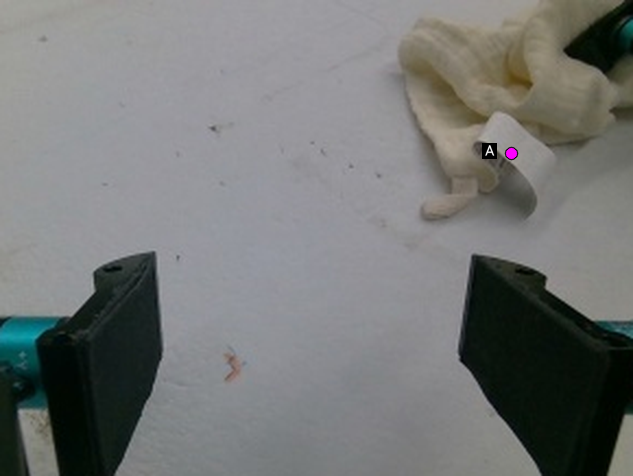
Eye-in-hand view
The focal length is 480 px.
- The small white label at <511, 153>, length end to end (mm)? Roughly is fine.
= 38
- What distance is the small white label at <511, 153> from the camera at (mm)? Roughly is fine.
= 215
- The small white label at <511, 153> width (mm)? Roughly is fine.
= 24
